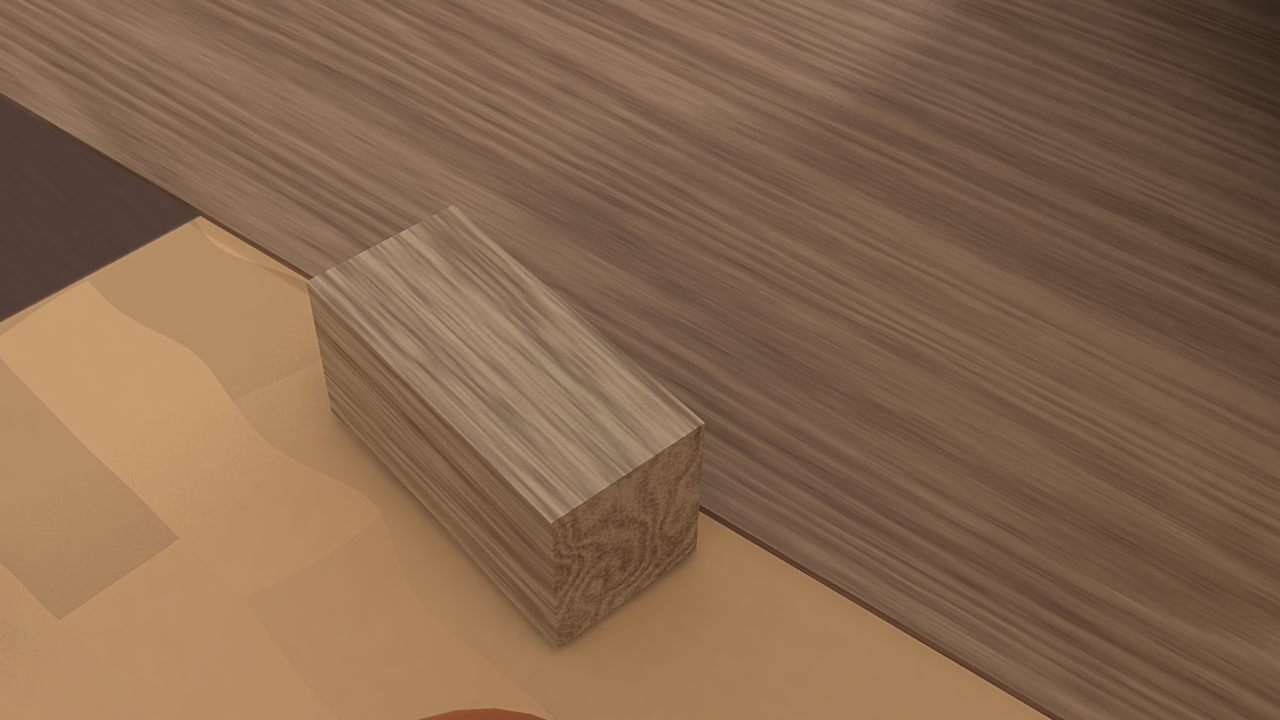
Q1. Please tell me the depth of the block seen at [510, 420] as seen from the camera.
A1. Roughly 27.0 centimeters.

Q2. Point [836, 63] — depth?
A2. The camera is 40.3 centimeters from point [836, 63].

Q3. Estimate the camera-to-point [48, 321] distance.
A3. Maybe 33.9 centimeters.

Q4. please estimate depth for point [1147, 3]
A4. 42.3 centimeters or so.

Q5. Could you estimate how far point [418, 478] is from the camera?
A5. It's roughly 29.6 centimeters from the lens.

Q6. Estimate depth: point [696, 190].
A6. It's about 36.8 centimeters away.

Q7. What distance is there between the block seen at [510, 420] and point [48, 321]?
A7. It comes to 12.7 centimeters.

